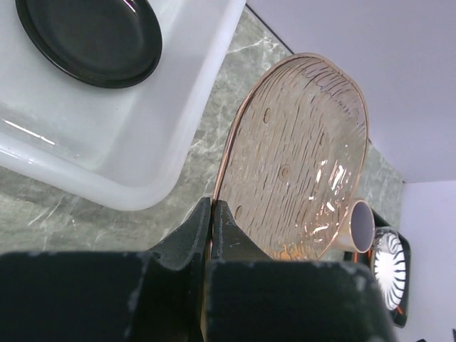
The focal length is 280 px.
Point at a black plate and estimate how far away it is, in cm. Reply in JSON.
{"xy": [105, 42], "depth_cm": 32.0}
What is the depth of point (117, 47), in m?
0.327
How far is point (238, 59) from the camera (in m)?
0.473
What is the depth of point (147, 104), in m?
0.340
